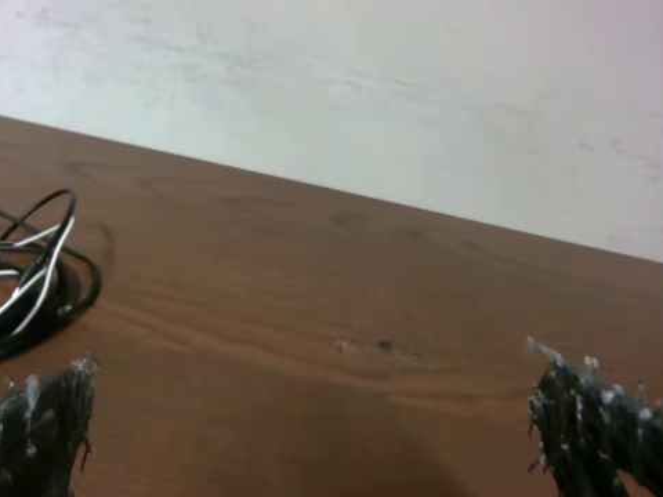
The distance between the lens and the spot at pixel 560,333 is 43.7 cm.
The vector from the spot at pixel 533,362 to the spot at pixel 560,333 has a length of 6.7 cm.
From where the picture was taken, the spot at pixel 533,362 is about 39.0 cm away.
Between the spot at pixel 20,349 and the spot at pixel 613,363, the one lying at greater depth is the spot at pixel 613,363.
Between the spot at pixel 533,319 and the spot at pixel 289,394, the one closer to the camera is the spot at pixel 289,394.
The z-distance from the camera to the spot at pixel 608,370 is 40.3 cm.
